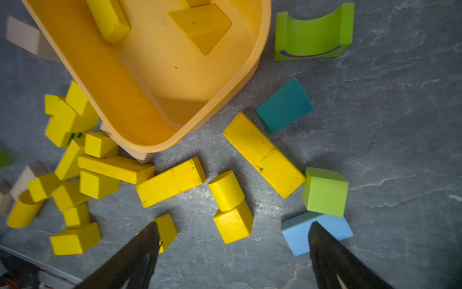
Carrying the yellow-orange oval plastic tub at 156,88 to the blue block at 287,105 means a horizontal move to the right in the frame.
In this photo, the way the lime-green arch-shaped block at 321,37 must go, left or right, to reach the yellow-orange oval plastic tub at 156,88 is left.
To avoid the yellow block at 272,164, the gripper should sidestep left.
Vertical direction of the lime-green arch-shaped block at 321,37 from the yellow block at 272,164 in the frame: up
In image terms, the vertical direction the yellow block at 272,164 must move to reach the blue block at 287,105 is up.
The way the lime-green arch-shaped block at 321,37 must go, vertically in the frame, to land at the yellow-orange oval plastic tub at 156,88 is down.
